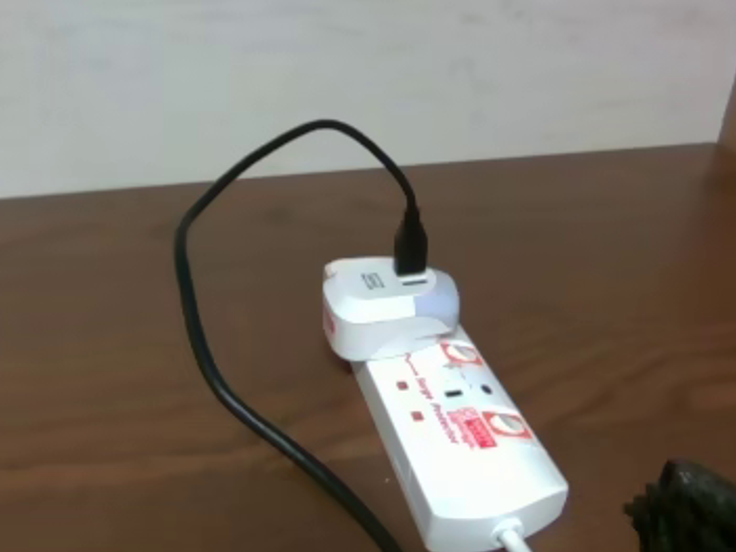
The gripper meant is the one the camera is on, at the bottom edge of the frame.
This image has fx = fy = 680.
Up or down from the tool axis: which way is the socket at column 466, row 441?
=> Down
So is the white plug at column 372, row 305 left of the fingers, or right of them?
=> Right
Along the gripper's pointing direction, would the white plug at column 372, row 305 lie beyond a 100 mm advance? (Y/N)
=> Y
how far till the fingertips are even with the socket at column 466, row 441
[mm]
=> ~169 mm
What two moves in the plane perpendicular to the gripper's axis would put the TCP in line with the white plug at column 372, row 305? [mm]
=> 39 mm to the right, then 80 mm down
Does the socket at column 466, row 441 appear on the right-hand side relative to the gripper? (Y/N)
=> Y
